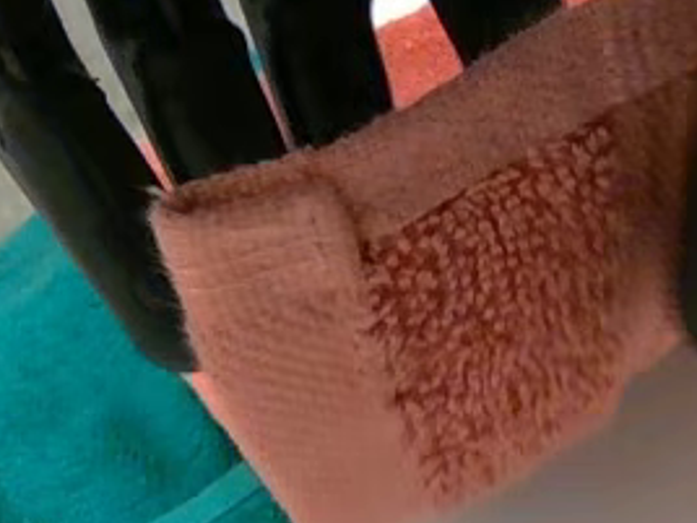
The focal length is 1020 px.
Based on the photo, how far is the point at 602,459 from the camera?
182 millimetres

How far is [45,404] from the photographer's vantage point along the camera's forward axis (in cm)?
27.7

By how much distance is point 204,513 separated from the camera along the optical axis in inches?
9.35

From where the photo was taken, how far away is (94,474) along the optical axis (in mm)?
257

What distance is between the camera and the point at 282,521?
0.236 m

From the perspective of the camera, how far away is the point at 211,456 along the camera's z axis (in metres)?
0.251
